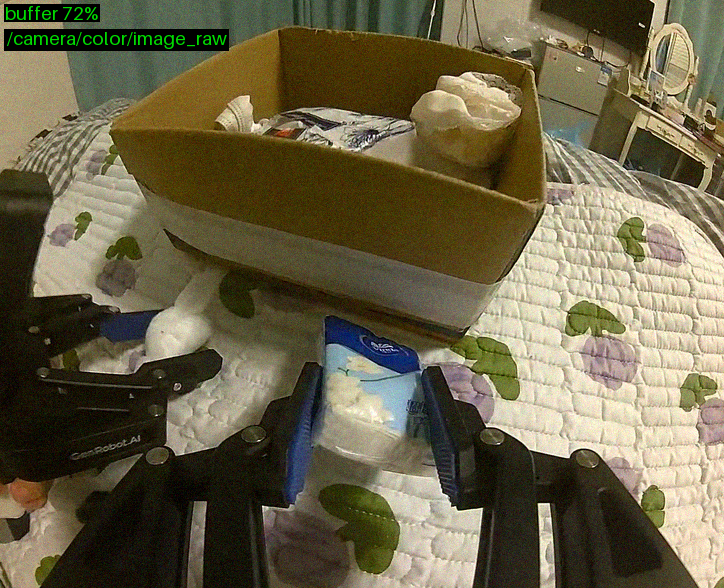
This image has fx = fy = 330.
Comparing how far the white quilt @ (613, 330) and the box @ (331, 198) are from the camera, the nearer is the box.
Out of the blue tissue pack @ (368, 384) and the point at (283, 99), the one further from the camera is the point at (283, 99).
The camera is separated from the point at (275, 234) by 0.14 metres.
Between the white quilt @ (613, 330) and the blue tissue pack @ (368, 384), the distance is 0.17 metres.
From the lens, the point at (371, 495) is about 0.13 metres away.
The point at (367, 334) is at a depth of 0.14 metres.
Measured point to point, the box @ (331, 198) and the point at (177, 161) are 0.08 metres apart.
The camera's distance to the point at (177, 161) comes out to 0.12 metres.
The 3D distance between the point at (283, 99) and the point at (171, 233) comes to 0.17 metres.
